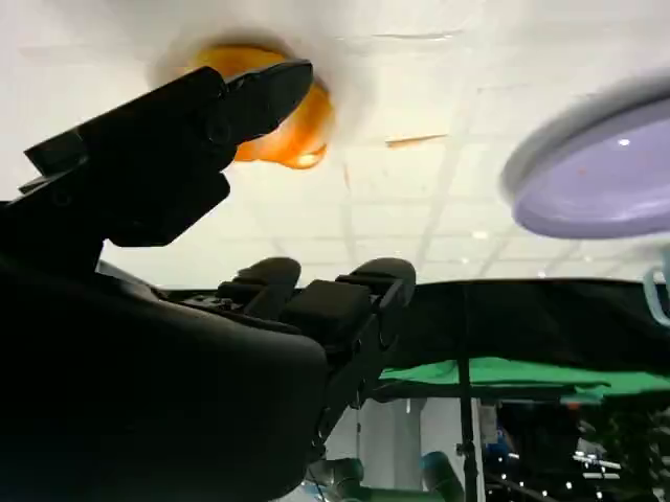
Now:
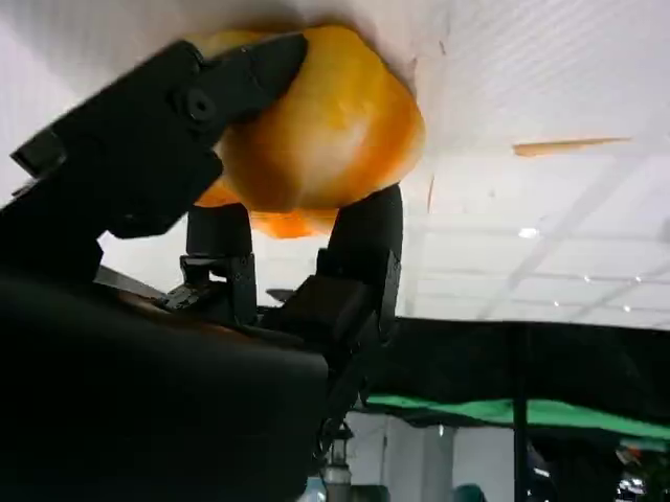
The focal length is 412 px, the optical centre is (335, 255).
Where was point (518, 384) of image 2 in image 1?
[460, 344]
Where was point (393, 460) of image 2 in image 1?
[365, 442]
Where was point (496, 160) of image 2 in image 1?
[380, 151]
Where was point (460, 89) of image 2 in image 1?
[346, 112]
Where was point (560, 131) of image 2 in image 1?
[409, 132]
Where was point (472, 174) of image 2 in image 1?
[368, 161]
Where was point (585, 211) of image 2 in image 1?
[447, 182]
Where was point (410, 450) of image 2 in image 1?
[381, 430]
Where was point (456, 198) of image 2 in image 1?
[364, 178]
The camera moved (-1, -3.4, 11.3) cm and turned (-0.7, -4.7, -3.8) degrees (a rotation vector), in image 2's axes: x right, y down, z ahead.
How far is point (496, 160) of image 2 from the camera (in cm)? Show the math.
Match in image 1: (380, 151)
Lens distortion: small
With the camera's turn undone = (380, 151) rotated by (0.7, 4.7, 3.8) degrees = (422, 149)
Parallax in x = 422 − 496 = -74 px
Pixels from centre = 422 − 335 = 87 px
Depth = (focal length × move right − pixels from centre × move ahead) / parallax = (412 × (-1) − 87 × 11.3) / (-74) = (-412 − 983.1) / (-74) = -1395.1 / (-74) = 18.9 cm
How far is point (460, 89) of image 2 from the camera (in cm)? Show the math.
Match in image 1: (346, 112)
Lens distortion: small
With the camera's turn undone = (346, 112) rotated by (0.7, 4.7, 3.8) degrees = (390, 108)
Parallax in x = 390 − 460 = -70 px
Pixels from centre = 390 − 335 = 55 px
Depth = (focal length × move right − pixels from centre × move ahead) / parallax = (412 × (-1) − 55 × 11.3) / (-70) = (-412 − 621.5) / (-70) = -1033.5 / (-70) = 14.8 cm
